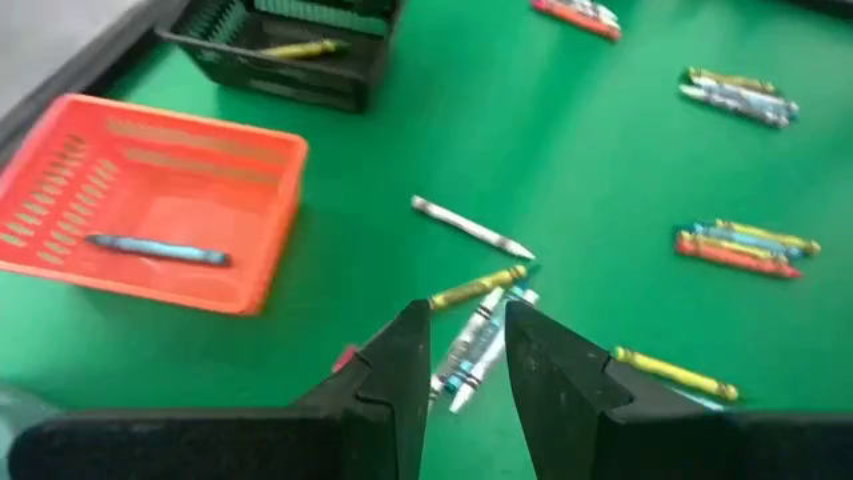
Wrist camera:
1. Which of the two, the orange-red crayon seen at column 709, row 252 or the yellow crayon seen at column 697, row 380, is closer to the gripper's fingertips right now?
the yellow crayon
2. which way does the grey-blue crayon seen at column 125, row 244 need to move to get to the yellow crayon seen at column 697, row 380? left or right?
right
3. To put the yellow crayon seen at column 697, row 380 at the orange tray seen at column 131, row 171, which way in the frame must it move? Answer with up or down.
up
